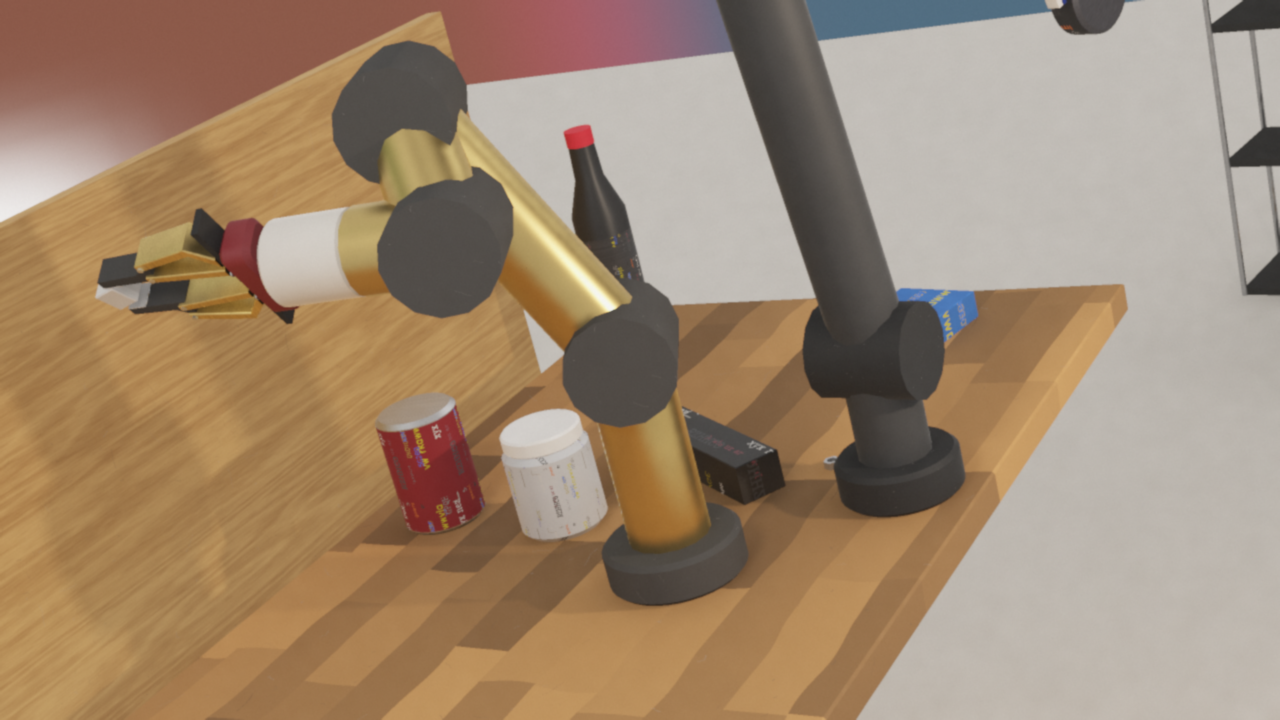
the jar at [552, 475] or the point at [699, 323] farther away - The point at [699, 323]
the can at [430, 463] distance from lens - 5.4 feet
more distant of the point at [165, 143] / the point at [685, 486] - The point at [165, 143]
the point at [486, 205] camera range - 4.3 feet
